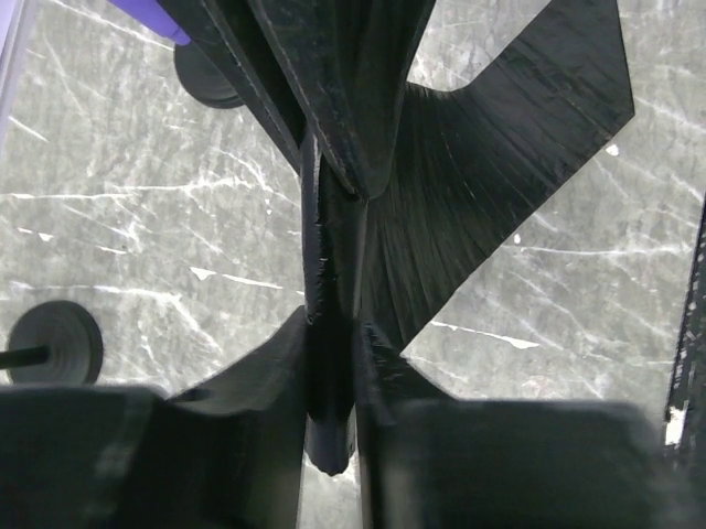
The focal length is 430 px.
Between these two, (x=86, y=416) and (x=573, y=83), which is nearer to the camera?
(x=86, y=416)

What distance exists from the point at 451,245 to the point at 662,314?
0.571 feet

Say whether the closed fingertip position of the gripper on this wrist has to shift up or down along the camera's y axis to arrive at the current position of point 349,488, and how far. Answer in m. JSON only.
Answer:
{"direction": "down", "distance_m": 0.178}

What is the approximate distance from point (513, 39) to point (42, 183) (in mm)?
510

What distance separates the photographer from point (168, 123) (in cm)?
44.8

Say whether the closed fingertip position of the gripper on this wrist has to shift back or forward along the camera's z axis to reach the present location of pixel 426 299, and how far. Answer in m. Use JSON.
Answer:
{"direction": "forward", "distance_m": 0.229}

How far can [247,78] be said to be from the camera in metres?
0.090

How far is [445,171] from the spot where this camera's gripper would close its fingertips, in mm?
270

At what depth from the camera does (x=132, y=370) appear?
434 mm

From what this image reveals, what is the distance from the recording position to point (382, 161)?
109 mm

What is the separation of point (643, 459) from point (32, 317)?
21.60 inches

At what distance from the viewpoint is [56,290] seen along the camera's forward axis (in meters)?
0.460

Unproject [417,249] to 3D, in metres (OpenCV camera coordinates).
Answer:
(0.058, -0.016, 0.382)

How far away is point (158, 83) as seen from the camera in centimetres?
45.5

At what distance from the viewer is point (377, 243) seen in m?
0.387

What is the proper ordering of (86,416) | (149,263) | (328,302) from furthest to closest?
(149,263)
(328,302)
(86,416)

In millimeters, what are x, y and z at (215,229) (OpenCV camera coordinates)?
(-134, -37, 427)

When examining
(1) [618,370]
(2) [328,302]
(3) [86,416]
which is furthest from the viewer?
(1) [618,370]

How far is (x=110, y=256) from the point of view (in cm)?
45.0

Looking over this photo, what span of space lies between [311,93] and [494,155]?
0.327 meters

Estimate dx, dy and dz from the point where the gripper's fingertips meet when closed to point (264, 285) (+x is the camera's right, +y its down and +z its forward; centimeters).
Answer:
(-7.7, 0.0, 26.2)

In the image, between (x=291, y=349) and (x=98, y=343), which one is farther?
(x=98, y=343)

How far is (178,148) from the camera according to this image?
443 millimetres

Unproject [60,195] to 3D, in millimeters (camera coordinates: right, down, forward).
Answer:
(-321, -79, 470)

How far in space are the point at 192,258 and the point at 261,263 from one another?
0.246 ft

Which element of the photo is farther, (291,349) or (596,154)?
(596,154)
